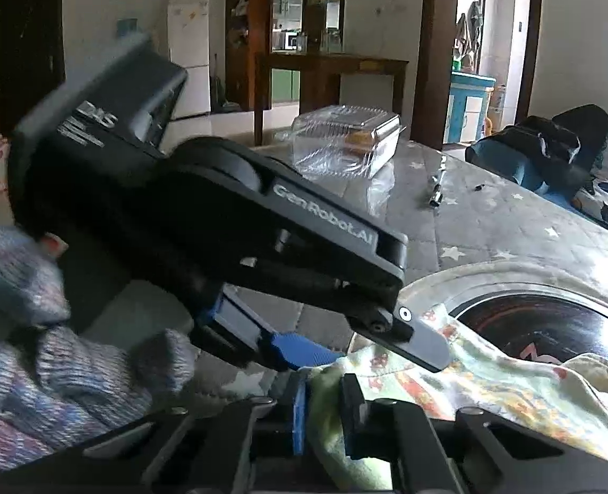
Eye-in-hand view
How much distance lies between the point at [149, 191] and the point at [508, 438], point to point? [centimetres]
=> approx 12.2 centimetres
What's the distance from my viewpoint to the point at [146, 206]? [centimetres]
=> I'd estimate 12.5 centimetres.
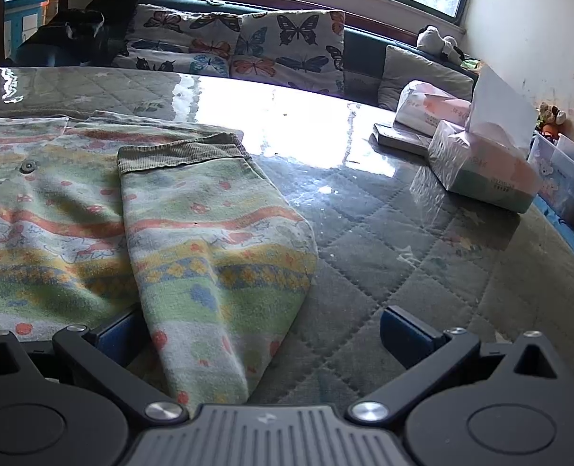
How much distance lies between the point at [454, 214] and the point at [81, 313], point to point? [centimetres]
=> approx 31.7 centimetres
What's the distance from my viewpoint to the point at [48, 83]? [centimetres]
=> I'd estimate 37.7 centimetres.
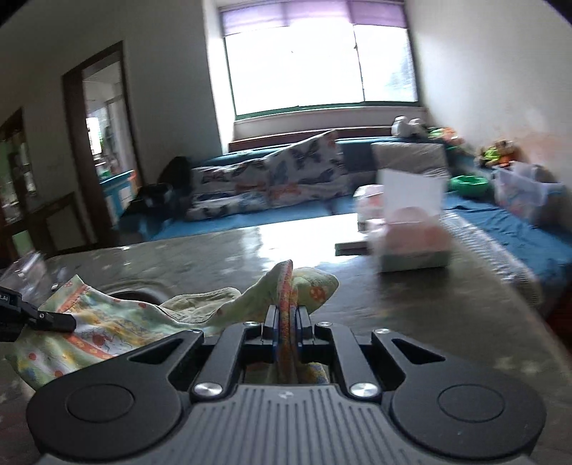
How much distance lies between the point at [502, 239] and the point at [373, 76], point to point? [centimetres]
=> approx 232.6 centimetres
What's the distance from my viewpoint to the point at [95, 196]? [centimetres]
=> I'd estimate 231.0 centimetres.
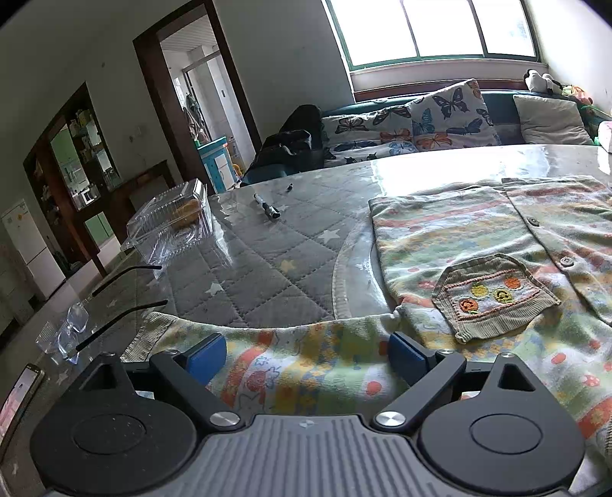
How much distance lies between the point at [236, 72] and the point at [105, 287], point to point? [centimetres]
=> approx 211.7 centimetres
What's the distance from my viewpoint to the point at [121, 131]? [centimetres]
=> I'd estimate 218.2 centimetres.
